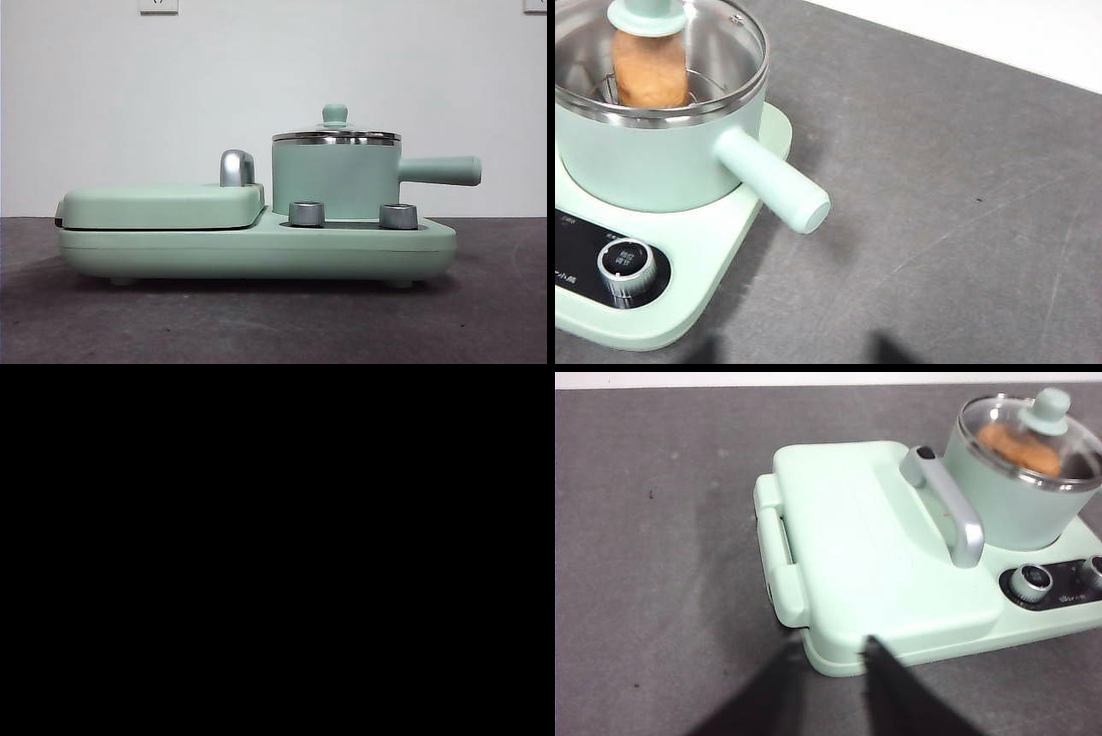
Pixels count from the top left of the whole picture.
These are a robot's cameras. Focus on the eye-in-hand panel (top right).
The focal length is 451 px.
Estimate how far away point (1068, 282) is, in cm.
42.2
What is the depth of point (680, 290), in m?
0.298
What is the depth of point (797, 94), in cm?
53.1
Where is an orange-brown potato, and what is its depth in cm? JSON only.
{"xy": [649, 73], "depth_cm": 30.2}
